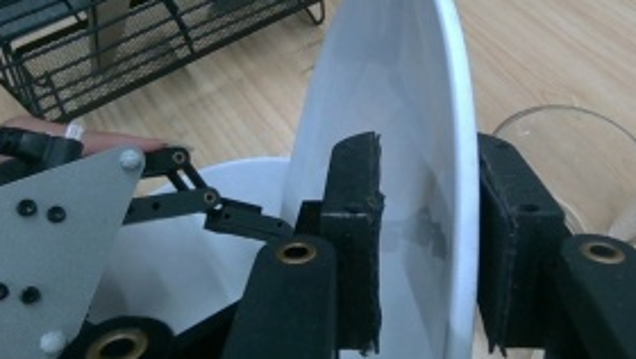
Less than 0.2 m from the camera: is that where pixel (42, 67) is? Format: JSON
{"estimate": false}
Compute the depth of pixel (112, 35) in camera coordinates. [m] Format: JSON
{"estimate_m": 0.302}
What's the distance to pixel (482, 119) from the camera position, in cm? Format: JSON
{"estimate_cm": 31.6}
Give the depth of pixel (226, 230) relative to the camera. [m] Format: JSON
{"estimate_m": 0.230}
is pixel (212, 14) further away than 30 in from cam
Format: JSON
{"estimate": false}
